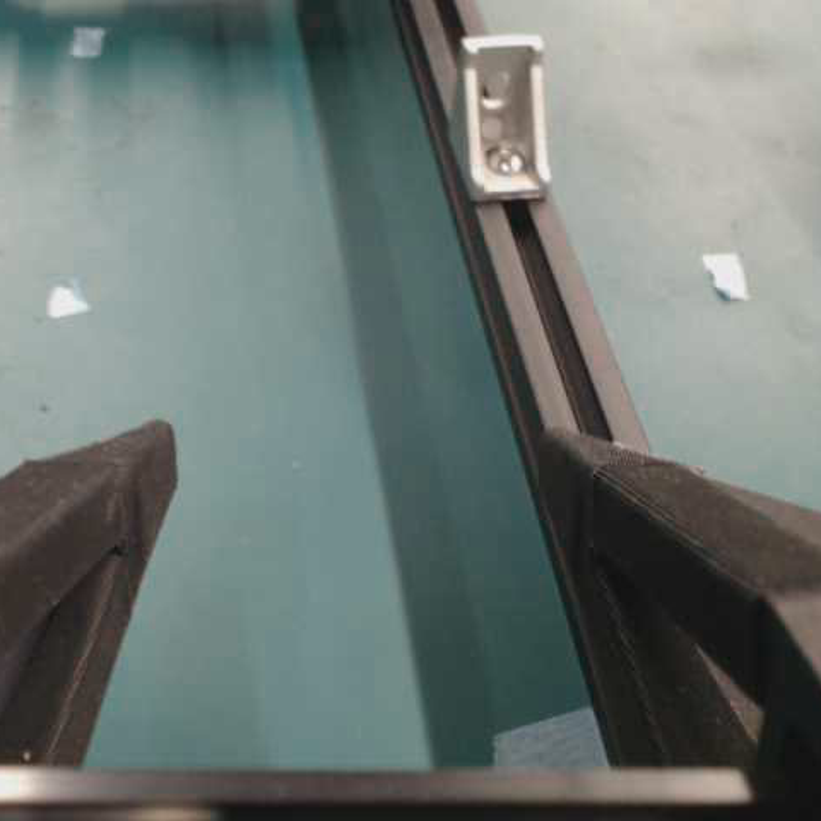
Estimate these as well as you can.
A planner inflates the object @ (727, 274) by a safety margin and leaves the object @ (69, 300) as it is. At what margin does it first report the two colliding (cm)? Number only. 17
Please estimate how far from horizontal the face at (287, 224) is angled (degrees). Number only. 0
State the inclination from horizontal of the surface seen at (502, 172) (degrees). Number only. 5
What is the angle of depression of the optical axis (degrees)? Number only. 49
